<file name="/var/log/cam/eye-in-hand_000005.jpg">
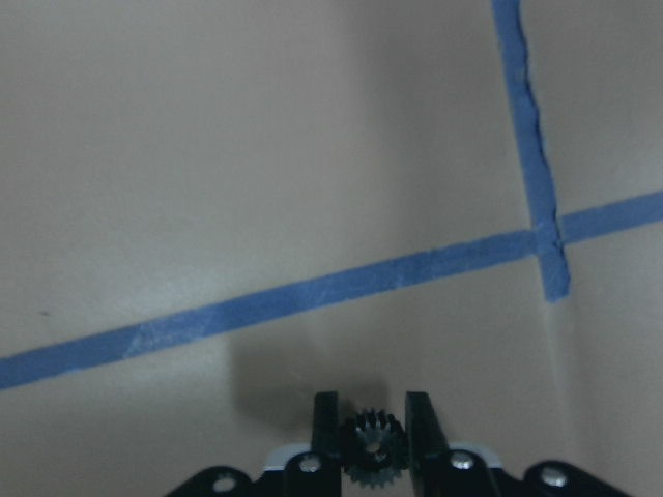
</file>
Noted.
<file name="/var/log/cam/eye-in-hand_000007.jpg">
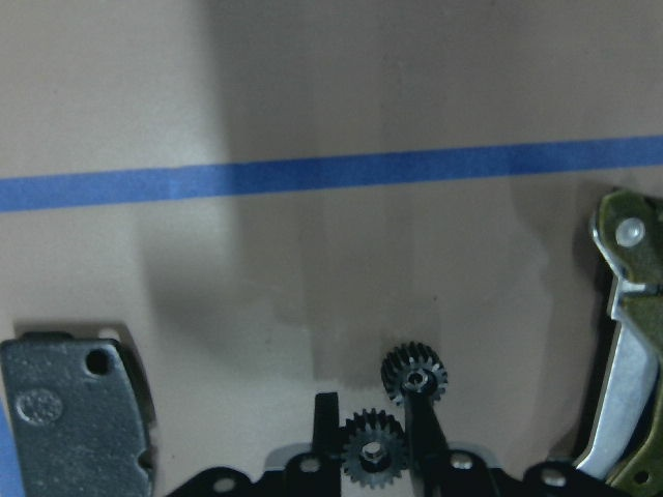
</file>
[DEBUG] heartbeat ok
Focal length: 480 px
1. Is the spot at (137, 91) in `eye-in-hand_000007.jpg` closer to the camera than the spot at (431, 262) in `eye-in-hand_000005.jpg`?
yes
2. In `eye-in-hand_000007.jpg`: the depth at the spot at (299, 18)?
13.6 centimetres
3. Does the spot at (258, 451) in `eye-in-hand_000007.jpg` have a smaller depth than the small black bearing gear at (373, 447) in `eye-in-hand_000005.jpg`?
no
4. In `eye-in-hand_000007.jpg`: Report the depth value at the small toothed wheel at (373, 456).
12.3 centimetres
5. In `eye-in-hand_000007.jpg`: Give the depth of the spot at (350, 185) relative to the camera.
15.2 centimetres
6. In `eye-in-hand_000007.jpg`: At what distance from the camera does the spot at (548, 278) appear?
16.9 centimetres
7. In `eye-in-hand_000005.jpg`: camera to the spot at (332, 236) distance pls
15.5 centimetres
